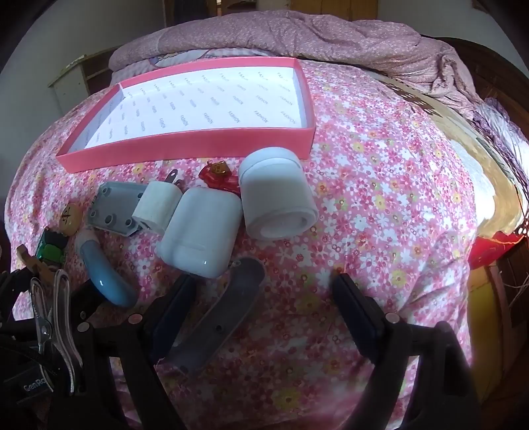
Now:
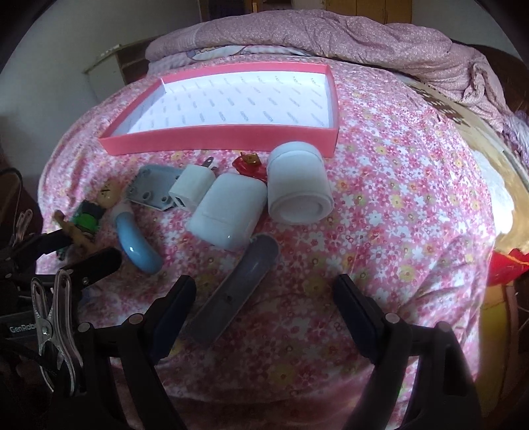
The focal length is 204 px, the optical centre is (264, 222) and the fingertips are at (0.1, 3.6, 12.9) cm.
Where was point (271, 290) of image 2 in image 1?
[262, 315]
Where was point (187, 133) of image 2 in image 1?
[148, 143]
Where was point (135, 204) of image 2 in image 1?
[98, 230]
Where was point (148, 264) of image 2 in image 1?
[122, 298]
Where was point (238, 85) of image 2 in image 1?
[201, 85]
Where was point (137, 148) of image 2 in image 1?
[95, 163]
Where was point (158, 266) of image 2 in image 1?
[133, 300]
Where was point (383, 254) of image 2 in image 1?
[373, 261]
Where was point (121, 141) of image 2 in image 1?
[80, 157]
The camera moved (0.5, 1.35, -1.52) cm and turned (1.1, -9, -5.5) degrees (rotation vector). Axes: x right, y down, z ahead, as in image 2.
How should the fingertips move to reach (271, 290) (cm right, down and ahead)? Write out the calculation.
Match in image 1: (262, 315)
Lens distortion: too large to triangulate
Depth by eye ≈ 12.4 cm
Right of the camera ≈ 0.4 cm
Down from the camera ≈ 4.3 cm
From the fingertips = (right, down, depth) − fingertips = (0.4, 4.3, 12.4) − (0.1, 3.6, 12.9) = (0.3, 0.7, -0.5) cm
Between the fingers? yes
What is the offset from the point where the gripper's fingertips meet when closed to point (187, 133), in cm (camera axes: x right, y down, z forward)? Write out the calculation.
Match in image 1: (148, 143)
Lens distortion: too large to triangulate
Depth by eye ≈ 16.3 cm
Right of the camera ≈ -7.0 cm
Down from the camera ≈ -8.1 cm
From the fingertips = (right, down, depth) − fingertips = (-7.0, -8.1, 16.3) − (0.1, 3.6, 12.9) = (-7.1, -11.7, 3.4) cm
Between the fingers? no
